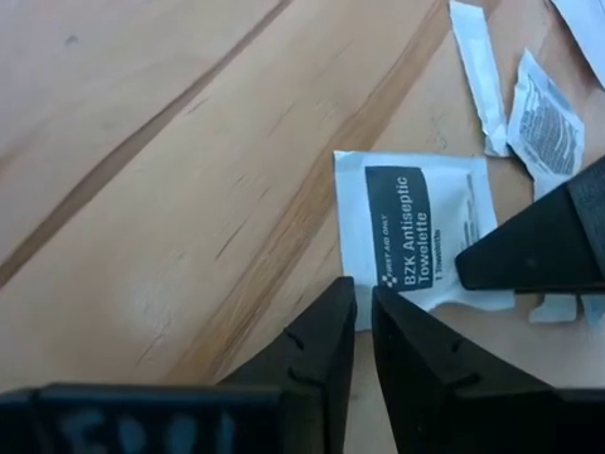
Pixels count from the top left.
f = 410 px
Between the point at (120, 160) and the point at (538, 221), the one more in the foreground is the point at (120, 160).
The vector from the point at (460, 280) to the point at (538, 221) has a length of 29 mm.
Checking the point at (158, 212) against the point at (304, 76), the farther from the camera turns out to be the point at (304, 76).
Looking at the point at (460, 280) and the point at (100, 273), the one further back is the point at (460, 280).
